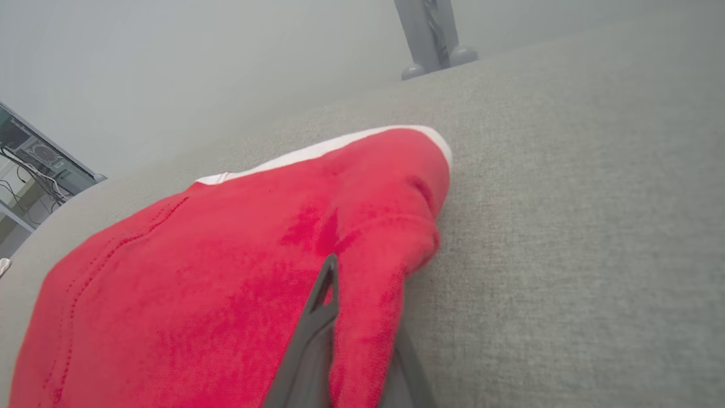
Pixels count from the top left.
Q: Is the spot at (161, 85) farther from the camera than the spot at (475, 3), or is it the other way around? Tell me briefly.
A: My answer is the spot at (161, 85).
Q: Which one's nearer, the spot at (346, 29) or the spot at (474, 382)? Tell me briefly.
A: The spot at (474, 382) is the nearer one.
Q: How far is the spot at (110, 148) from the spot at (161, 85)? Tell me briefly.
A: Approximately 340 millimetres.
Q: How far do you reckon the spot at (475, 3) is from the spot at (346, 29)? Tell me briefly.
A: Just about 190 millimetres.
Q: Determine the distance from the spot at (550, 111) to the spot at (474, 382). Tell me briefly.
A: approx 144 millimetres
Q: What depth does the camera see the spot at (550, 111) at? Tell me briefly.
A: Looks like 180 millimetres.
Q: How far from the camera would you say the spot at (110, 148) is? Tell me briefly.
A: Close to 838 millimetres.
